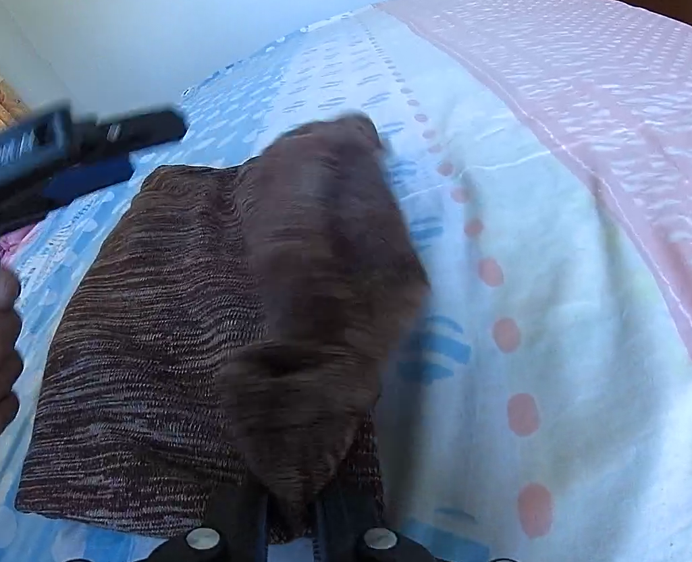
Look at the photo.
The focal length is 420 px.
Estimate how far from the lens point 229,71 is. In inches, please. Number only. 45.1
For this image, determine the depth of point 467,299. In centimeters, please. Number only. 16.0
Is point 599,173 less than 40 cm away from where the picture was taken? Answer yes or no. yes
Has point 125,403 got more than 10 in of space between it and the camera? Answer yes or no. no
